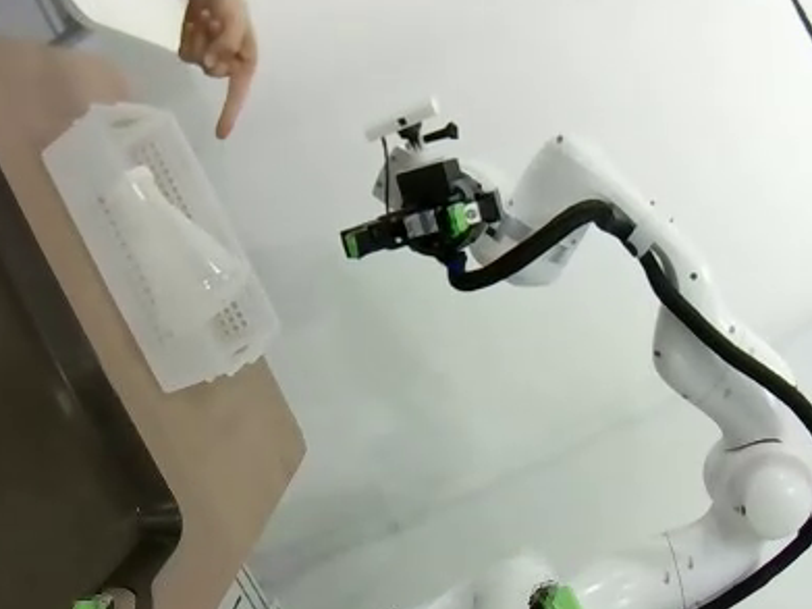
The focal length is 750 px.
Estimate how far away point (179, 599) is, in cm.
59.7
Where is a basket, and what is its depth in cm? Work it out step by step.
Pixel: (90, 159)
Endpoints: (93, 107), (229, 373)
Size in the image = √((229 − 93)² + (373 − 107)²) = 299 px
Actual size ≈ 27.9 cm
Distance from the camera = focal length × actual size / size in the image = 750 × 27.9 / 299 = 70.0 cm
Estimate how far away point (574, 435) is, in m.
1.59
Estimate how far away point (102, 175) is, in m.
0.65
